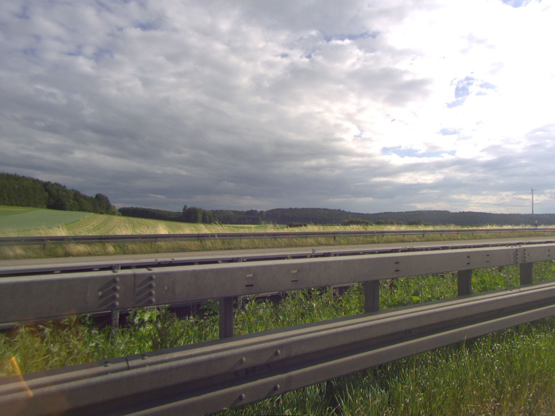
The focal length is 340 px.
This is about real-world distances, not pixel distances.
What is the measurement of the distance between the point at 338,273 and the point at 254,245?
304 inches

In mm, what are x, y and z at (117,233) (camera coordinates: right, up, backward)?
(-6605, -1000, -14202)

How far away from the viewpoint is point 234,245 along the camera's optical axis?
16.3 meters

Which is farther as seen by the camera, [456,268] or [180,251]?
[180,251]

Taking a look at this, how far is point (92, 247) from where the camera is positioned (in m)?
13.7

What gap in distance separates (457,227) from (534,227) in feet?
42.3

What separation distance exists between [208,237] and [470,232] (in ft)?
70.0

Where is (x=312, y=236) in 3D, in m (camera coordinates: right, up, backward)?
(1.98, -1.55, -19.52)

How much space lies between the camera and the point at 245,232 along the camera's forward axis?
17.1 meters

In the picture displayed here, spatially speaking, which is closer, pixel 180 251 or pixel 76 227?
pixel 180 251

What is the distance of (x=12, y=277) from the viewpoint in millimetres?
8275

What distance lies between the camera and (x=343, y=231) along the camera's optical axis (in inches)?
799

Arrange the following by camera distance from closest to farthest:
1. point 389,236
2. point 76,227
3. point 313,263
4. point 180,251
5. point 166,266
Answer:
point 313,263, point 166,266, point 180,251, point 76,227, point 389,236

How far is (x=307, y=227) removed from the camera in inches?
786

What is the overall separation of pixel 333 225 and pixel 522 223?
72.1 feet

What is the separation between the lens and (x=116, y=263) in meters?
10.3

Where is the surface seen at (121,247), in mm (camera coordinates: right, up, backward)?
(-6406, -1571, -14196)

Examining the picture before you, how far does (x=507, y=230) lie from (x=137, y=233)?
29.9 m

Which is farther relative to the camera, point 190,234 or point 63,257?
point 190,234

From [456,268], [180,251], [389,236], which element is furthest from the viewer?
[389,236]

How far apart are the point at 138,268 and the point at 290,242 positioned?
941 centimetres

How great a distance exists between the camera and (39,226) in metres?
13.4

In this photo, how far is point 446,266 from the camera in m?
3.14
